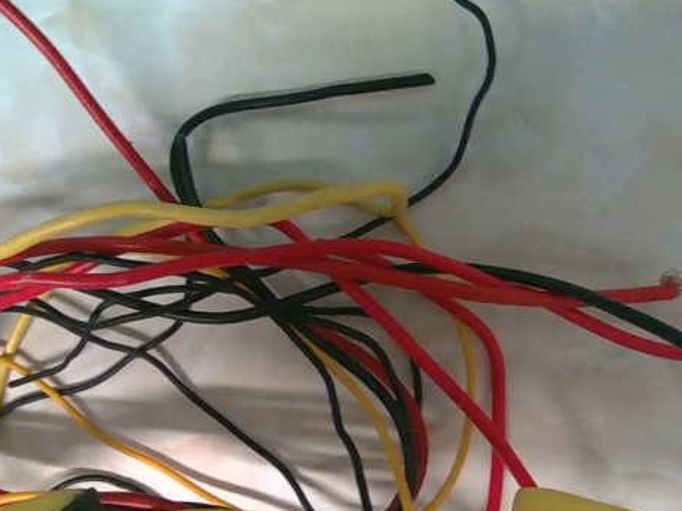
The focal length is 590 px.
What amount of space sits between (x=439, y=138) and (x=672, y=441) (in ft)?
0.273

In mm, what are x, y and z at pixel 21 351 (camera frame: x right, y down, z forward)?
(-87, 26, 151)

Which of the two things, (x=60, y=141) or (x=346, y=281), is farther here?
(x=60, y=141)

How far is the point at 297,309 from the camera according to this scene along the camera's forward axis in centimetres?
13.1

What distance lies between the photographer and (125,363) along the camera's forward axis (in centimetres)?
14.6

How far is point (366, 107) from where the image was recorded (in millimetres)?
142

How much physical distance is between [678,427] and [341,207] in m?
0.088

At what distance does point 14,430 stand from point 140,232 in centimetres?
7.5

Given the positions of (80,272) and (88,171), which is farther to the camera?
(88,171)

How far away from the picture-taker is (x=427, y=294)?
0.133 metres

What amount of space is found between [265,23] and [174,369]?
8.9 centimetres

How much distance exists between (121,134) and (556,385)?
4.82 inches

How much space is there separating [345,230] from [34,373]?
0.091 m

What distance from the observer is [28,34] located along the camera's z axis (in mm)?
156

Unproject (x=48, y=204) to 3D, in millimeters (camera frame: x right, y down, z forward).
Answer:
(-79, -14, 153)

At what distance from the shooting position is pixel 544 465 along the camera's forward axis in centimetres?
12.9

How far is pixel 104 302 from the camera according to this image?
0.480 ft

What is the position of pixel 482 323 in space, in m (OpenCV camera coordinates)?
(0.031, 0.015, 0.131)

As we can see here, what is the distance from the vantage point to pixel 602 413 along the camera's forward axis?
129 mm

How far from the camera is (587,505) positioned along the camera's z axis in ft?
0.267
